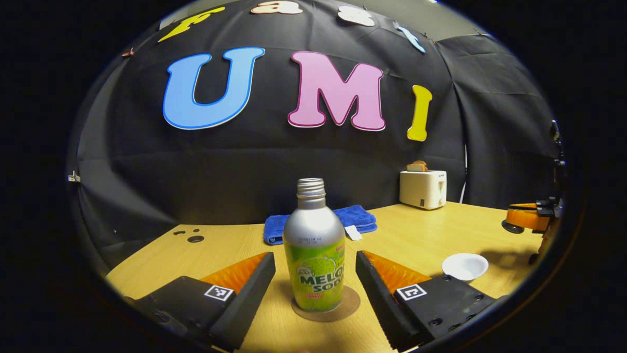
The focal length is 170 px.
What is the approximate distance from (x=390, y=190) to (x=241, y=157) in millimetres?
571

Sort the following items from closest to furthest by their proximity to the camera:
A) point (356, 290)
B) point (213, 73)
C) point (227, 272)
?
1. point (227, 272)
2. point (356, 290)
3. point (213, 73)

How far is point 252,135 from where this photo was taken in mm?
428

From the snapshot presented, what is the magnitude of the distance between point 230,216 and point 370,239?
41.6 cm

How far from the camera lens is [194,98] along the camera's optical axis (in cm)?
34.1

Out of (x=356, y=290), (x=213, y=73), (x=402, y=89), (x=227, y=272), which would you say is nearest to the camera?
(x=227, y=272)

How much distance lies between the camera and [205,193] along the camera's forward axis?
1.382 feet

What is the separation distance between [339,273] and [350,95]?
1.788ft

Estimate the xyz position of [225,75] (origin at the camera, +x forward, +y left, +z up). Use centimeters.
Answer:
(35.4, 25.9, 33.7)

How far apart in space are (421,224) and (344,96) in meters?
0.521

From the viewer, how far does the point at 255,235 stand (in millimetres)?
415

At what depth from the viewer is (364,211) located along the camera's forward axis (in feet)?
1.745

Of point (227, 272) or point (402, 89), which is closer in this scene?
point (227, 272)

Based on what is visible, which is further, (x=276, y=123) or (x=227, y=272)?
(x=276, y=123)

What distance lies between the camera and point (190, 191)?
404 millimetres

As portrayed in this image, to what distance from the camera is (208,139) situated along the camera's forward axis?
39.1 centimetres

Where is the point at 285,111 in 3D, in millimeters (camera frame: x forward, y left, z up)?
(439, 79, 211)

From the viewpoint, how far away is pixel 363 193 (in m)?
0.596

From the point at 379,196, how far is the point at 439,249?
38.1cm

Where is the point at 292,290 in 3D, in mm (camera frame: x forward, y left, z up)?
(199, 33, -198)

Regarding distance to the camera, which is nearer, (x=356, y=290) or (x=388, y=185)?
(x=356, y=290)

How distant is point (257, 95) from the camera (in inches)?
15.84

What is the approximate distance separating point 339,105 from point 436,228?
523 mm
